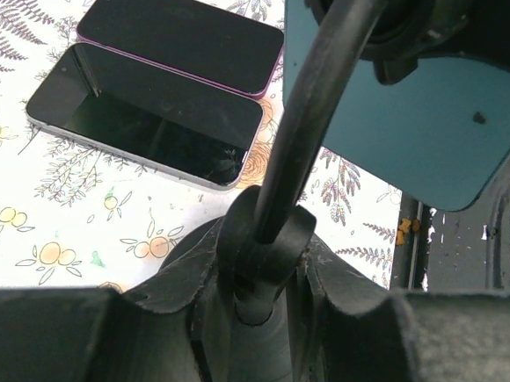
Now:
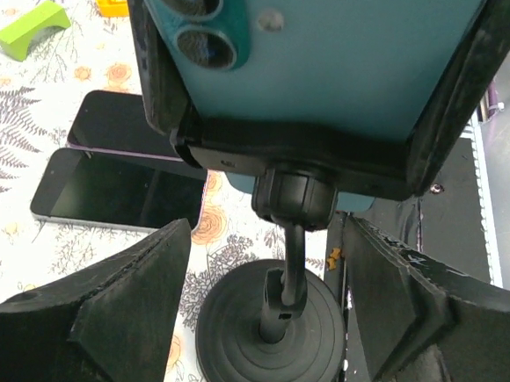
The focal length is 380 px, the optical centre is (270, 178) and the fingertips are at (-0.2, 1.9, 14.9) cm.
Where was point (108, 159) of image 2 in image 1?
[130, 68]
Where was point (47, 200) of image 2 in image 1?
[48, 104]
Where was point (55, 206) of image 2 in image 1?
[57, 114]
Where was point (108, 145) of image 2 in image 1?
[132, 48]
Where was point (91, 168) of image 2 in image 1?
[109, 77]
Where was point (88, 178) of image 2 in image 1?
[102, 85]
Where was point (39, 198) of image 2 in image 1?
[39, 99]
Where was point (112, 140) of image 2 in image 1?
[133, 41]
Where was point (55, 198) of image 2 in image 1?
[60, 104]
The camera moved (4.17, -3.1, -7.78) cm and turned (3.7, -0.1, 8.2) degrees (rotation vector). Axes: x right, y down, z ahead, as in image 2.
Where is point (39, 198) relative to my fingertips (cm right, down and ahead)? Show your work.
Match in image 1: (39, 99)
Lens distortion: small
With the camera's turn undone = (39, 99) rotated by (-3.7, 0.1, -8.2) degrees = (35, 157)
Parallax in y = 157 − 198 = -41 px
Pixels from centre = 157 − 178 = -21 px
Depth = (focal length × move down − pixels from centre × move ahead) / parallax = (380 × (-3.1) − (-21) × (-7.78)) / (-41) = (-1178 − 163.38) / (-41) = -1341.38 / (-41) = 32.7 cm
Right of the camera ≈ -20.2 cm
Down from the camera ≈ 1.7 cm
Offset = (right, down, depth) − fingertips = (-20.2, 1.7, 32.7) − (-0.2, 1.9, 14.9) = (-20.0, -0.2, 17.8) cm
Would the fingertips close on that exact spot? no
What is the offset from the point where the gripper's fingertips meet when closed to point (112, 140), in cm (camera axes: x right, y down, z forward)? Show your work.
Match in image 1: (133, 41)
Lens distortion: small
With the camera's turn undone = (133, 41) rotated by (-3.7, 0.1, -8.2) degrees = (120, 88)
Parallax in y = 88 − 140 = -52 px
Pixels from centre = 88 − 178 = -90 px
Depth = (focal length × move down − pixels from centre × move ahead) / parallax = (380 × (-3.1) − (-90) × (-7.78)) / (-52) = (-1178 − 700.2) / (-52) = -1878.2 / (-52) = 36.1 cm
Right of the camera ≈ -15.3 cm
Down from the camera ≈ -3.7 cm
Offset = (right, down, depth) − fingertips = (-15.3, -3.7, 36.1) − (-0.2, 1.9, 14.9) = (-15.1, -5.6, 21.2) cm
Would the fingertips close on that exact spot? no
